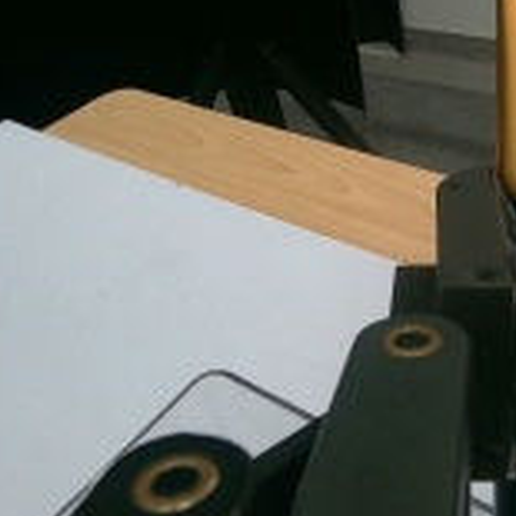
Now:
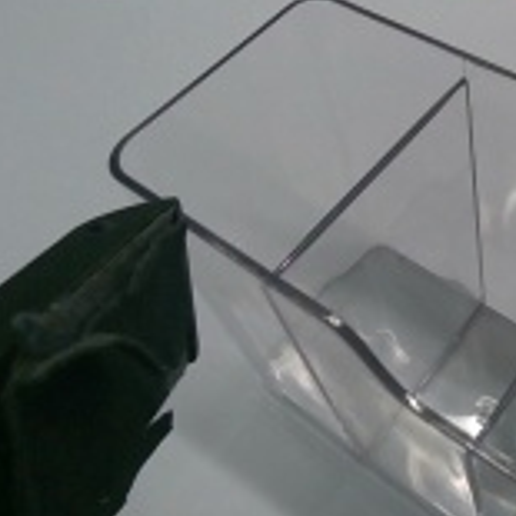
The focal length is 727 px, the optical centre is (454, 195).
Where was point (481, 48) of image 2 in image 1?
hidden
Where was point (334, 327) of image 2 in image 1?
out of view
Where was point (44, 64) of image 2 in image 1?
out of view
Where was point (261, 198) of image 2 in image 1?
out of view
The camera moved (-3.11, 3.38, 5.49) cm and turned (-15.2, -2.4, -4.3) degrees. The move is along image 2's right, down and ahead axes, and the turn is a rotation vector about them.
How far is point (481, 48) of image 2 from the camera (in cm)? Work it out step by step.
In image 1: hidden, so can't triangulate
Estimated depth ≈ 30.0 cm
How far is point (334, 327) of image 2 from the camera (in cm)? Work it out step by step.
In image 1: out of view, so can't triangulate
Estimated depth ≈ 11.1 cm
